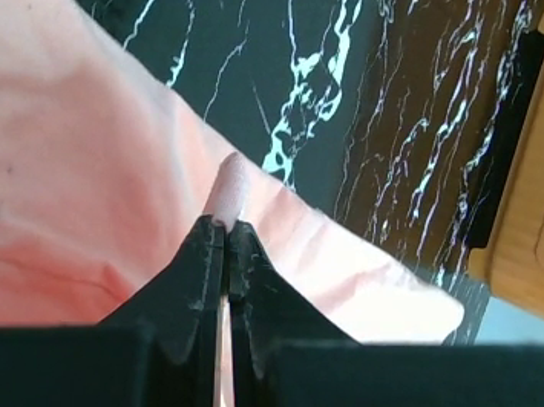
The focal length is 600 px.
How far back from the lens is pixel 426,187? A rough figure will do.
around 494 millimetres
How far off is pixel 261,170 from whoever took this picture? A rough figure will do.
around 288 millimetres
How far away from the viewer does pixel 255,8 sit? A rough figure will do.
around 250 millimetres
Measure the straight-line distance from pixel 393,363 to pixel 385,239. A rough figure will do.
around 432 millimetres
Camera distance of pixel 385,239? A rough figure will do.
around 459 millimetres
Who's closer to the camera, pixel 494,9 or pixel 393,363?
pixel 393,363
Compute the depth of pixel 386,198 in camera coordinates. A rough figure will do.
around 435 millimetres
